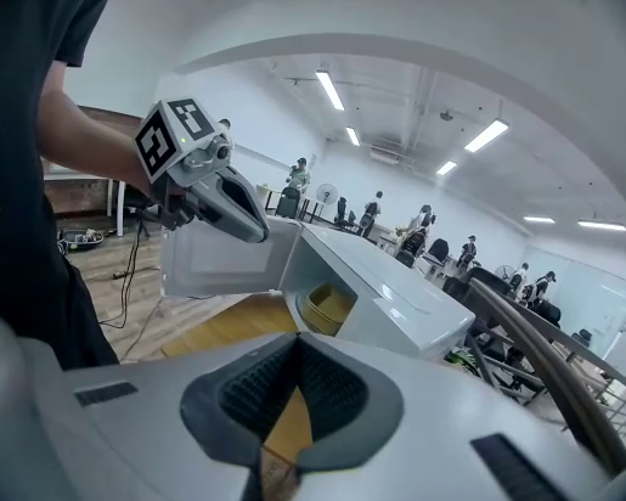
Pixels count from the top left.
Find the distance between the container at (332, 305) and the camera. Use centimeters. 53.6 centimeters
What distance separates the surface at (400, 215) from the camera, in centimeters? 544.9 centimeters
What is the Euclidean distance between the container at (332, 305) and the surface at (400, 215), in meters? 5.748 meters
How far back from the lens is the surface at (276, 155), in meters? 4.322 meters
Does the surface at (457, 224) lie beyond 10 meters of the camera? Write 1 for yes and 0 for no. 0
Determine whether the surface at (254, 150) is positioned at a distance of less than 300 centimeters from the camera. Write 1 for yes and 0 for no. 0
